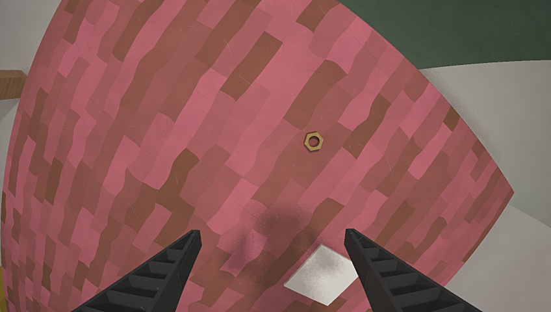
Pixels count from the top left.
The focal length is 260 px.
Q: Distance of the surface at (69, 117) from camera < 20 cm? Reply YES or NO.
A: NO
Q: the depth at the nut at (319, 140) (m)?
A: About 0.293 m
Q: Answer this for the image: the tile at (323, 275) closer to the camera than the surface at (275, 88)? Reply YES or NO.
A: NO
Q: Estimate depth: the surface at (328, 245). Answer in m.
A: About 0.335 m
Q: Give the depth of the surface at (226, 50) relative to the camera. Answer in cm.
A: About 27.5 cm
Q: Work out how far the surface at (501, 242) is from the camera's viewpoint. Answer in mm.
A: About 409 mm
